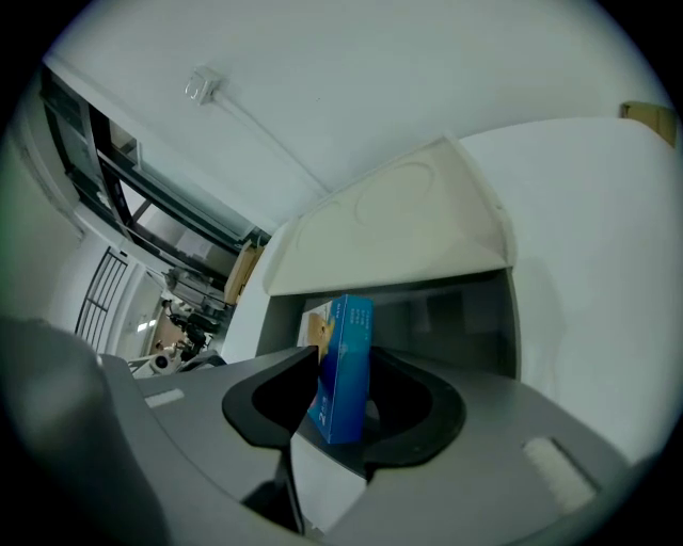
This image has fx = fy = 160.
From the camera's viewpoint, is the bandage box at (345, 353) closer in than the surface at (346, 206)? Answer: Yes
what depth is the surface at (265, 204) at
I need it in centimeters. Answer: About 56.8 cm
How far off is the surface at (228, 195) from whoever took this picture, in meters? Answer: About 0.528 m
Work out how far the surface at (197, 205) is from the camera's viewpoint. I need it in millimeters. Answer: About 1066 mm
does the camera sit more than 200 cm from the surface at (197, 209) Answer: No
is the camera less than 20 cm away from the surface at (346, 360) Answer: Yes
